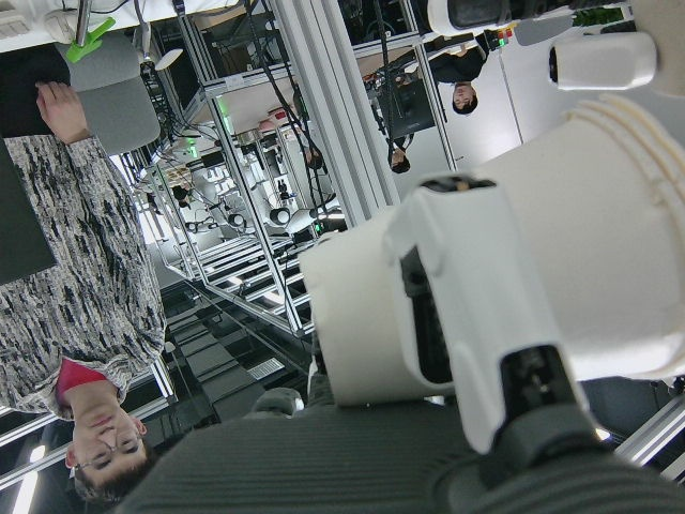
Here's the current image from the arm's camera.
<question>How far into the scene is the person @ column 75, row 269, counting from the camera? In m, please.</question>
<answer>1.22 meters.</answer>
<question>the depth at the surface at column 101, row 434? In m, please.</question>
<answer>1.22 meters from the camera.</answer>
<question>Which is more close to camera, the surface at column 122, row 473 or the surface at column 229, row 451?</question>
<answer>The surface at column 229, row 451 is closer to the camera.</answer>
